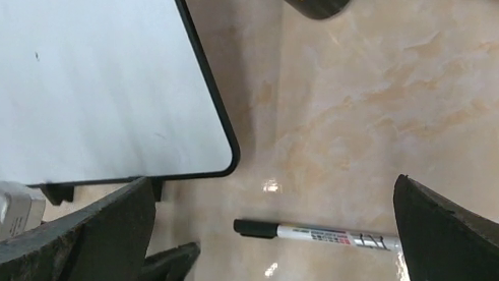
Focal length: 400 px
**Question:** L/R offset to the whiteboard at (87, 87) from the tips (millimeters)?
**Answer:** Left 167 millimetres

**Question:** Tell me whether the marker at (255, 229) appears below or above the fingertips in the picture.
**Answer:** Below

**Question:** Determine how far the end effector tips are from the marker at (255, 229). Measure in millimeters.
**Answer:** 188 millimetres

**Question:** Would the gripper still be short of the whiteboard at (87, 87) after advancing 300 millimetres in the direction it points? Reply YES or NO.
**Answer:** NO

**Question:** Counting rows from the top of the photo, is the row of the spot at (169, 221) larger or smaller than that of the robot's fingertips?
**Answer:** Larger

